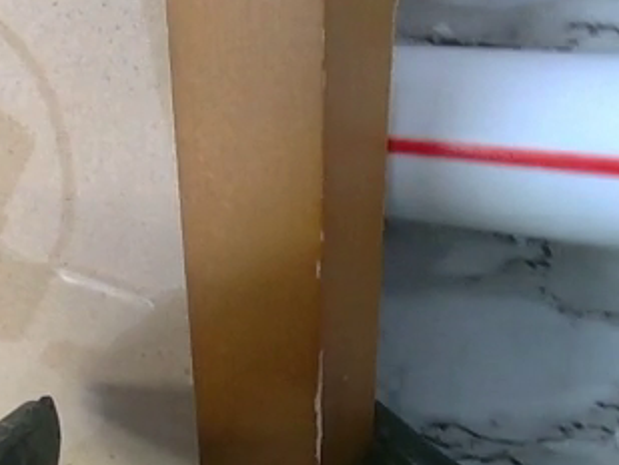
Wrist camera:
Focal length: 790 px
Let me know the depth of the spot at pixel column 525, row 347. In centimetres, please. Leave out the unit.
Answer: 13.7
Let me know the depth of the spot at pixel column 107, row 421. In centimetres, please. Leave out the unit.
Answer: 16.2
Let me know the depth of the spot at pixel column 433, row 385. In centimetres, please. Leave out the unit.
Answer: 14.6
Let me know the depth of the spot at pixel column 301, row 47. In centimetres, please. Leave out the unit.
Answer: 9.2
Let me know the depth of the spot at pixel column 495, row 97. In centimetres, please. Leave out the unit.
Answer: 10.5
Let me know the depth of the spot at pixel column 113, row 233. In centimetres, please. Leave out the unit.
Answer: 14.5
